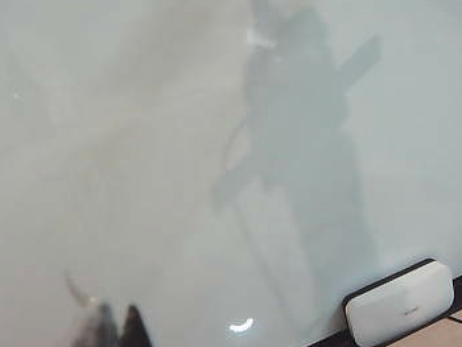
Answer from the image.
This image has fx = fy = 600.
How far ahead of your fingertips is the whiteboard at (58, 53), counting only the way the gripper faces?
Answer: approx. 40.5 cm
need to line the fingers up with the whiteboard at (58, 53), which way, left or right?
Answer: left
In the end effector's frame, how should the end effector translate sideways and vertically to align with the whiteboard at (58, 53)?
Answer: left 9.5 cm, then down 14.8 cm
